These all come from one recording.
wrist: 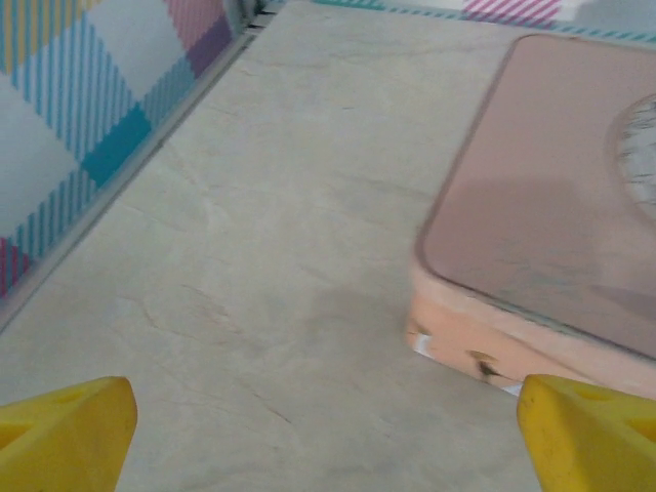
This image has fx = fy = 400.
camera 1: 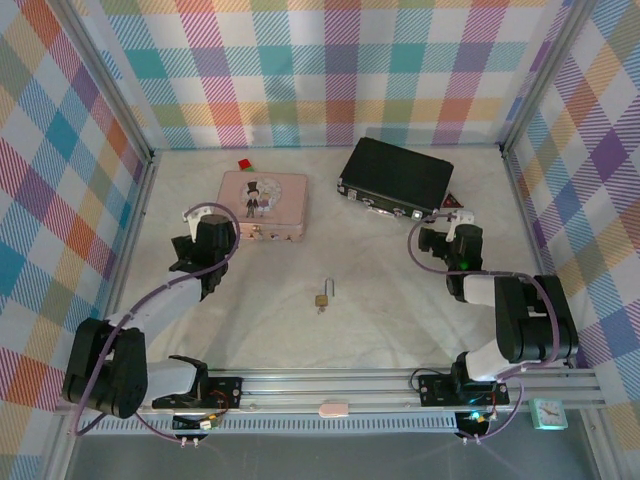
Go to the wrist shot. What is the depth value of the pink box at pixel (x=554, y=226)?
Estimated at 15.7 cm.
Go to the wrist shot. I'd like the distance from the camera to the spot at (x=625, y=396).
It's 7.8 cm away.
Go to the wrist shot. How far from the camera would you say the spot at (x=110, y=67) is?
Estimated at 36.5 cm.
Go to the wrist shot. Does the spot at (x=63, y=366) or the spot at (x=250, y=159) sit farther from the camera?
The spot at (x=250, y=159), I'd say.
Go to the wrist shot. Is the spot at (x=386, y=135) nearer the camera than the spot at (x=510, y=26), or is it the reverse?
It's the spot at (x=386, y=135).
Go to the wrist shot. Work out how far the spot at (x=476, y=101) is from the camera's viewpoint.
Its depth is about 32.7 cm.
